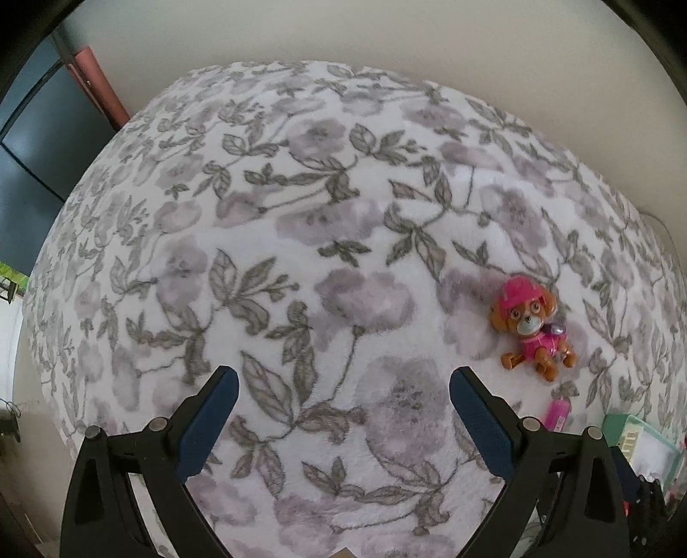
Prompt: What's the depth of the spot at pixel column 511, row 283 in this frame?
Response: 14.9 cm

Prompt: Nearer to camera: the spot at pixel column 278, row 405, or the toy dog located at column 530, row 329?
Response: The toy dog located at column 530, row 329

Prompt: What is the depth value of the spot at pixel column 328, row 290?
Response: 18.6 cm

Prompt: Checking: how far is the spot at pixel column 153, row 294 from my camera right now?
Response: 19.8 cm

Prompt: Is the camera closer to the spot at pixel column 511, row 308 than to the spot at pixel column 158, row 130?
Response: Yes

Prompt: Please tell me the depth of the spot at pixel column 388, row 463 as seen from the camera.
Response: 14.8 cm

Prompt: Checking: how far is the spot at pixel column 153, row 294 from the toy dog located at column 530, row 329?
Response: 30.2 cm

